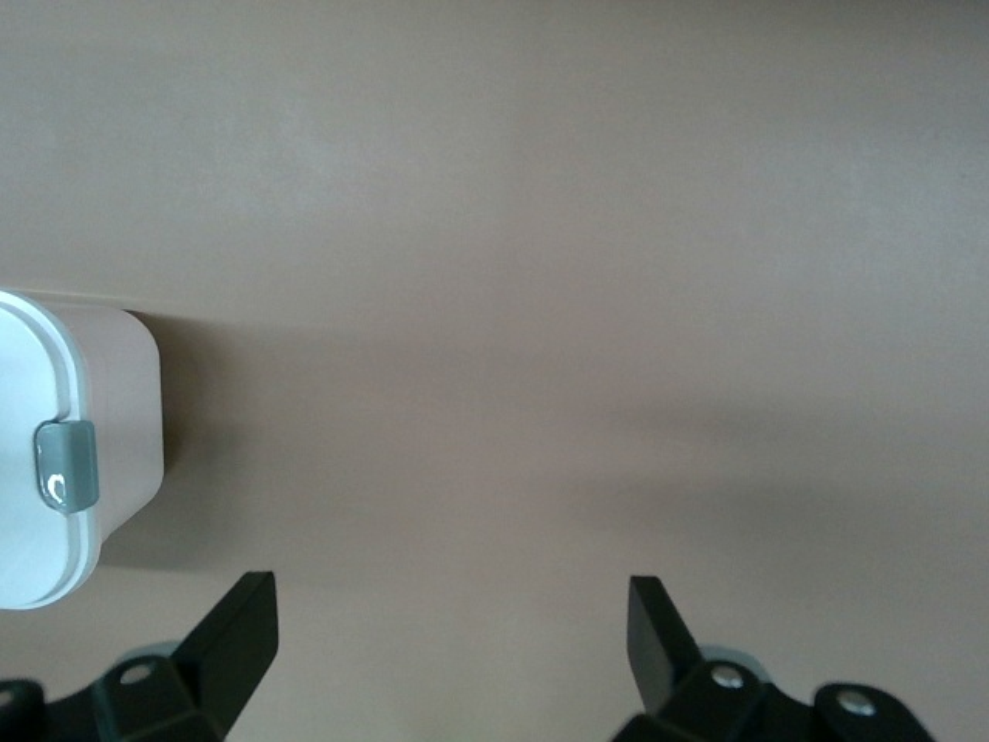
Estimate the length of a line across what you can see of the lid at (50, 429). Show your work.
Physical size ≈ 20.9 cm
Endpoints: (50, 313), (50, 602)
Size in the image = 602 - 313 = 289 px
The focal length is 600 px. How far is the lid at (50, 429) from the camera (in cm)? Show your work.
Depth = focal length · physical size / size in the image = 600 · 20.9 / 289 = 43.4 cm
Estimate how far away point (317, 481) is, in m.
0.576
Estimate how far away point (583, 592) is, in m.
0.585
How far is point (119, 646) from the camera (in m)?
0.620
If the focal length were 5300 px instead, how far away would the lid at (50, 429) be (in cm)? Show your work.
Depth = focal length · physical size / size in the image = 5300 · 20.9 / 289 = 383.3 cm
